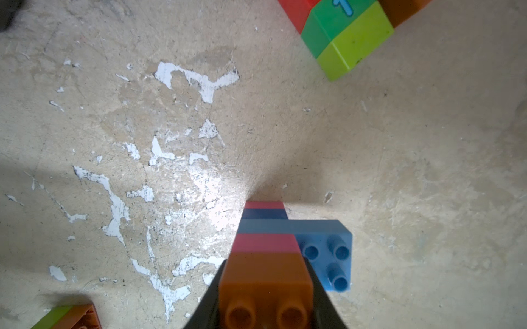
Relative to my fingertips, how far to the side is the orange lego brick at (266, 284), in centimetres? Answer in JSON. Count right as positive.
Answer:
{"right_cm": 0.1}
